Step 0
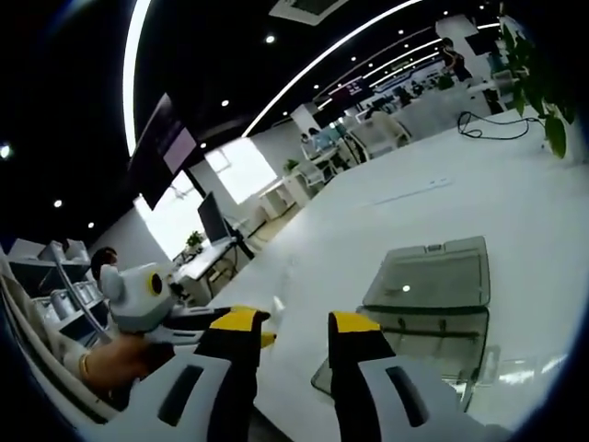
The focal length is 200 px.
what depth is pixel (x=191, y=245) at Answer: 296 cm
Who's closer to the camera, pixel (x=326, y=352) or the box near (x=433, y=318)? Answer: the box near (x=433, y=318)
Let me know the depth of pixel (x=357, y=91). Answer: 215 cm
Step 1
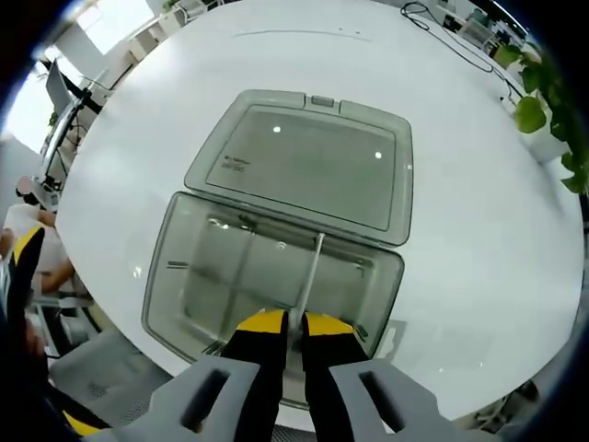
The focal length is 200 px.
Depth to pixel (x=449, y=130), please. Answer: 16 cm
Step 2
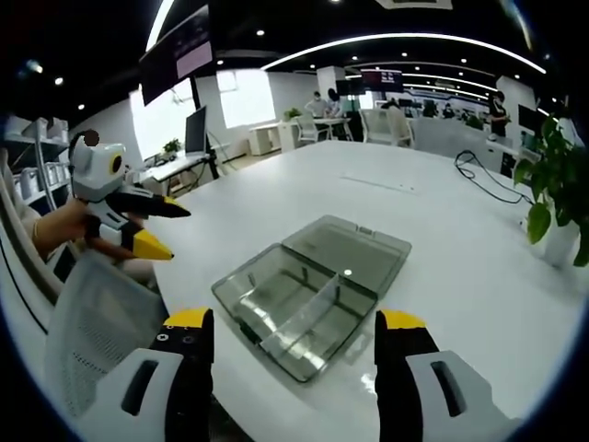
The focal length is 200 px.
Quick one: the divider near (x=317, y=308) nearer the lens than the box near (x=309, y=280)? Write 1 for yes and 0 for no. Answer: 1
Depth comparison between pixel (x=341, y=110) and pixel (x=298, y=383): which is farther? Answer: pixel (x=341, y=110)
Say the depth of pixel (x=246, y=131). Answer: 468 cm
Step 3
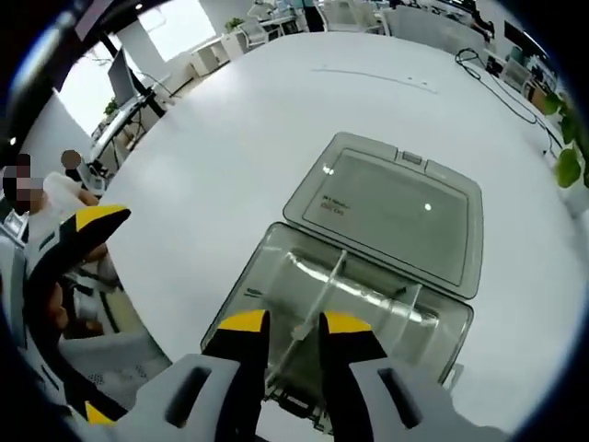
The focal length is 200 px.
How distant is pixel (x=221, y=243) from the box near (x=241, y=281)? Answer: 8 cm
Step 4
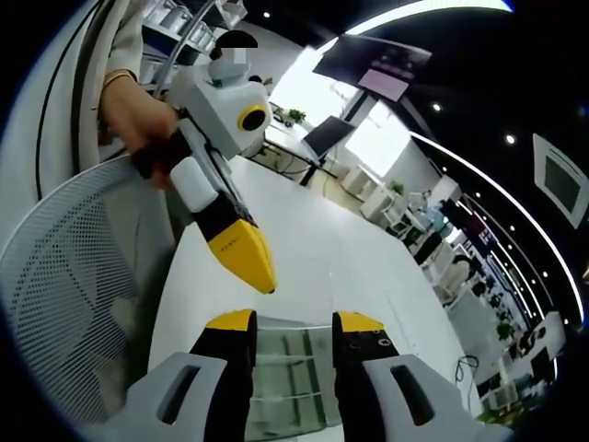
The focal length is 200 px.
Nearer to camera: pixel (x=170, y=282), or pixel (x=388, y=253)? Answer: pixel (x=170, y=282)
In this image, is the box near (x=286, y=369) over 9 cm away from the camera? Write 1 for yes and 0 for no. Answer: 1
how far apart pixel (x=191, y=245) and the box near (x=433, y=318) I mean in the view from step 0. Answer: 339 cm
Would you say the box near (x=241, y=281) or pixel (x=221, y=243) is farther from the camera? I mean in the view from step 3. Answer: pixel (x=221, y=243)
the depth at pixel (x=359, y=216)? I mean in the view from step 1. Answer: 12 cm
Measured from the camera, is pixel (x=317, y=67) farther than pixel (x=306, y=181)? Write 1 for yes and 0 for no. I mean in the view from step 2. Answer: 1
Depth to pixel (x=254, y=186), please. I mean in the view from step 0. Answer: 531 cm
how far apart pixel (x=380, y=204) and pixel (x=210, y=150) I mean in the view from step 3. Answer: 26 cm
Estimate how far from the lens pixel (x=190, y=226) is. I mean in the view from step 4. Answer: 32 cm
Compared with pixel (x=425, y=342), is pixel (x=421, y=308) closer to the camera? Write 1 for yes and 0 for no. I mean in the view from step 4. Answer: 0
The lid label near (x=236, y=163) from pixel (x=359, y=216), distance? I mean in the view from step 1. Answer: 10 cm
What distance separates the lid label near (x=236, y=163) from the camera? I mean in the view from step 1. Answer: 14 cm
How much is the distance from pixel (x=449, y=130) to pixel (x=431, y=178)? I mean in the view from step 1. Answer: 9 cm
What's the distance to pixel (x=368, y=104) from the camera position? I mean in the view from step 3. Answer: 24 cm
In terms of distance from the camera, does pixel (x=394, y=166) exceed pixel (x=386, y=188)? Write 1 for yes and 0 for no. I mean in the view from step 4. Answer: 1
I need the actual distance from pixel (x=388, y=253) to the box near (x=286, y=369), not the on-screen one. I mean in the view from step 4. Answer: 76 cm
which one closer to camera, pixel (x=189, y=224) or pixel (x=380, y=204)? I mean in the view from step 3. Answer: pixel (x=380, y=204)
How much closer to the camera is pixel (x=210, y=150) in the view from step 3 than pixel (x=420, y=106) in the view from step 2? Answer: 389 cm
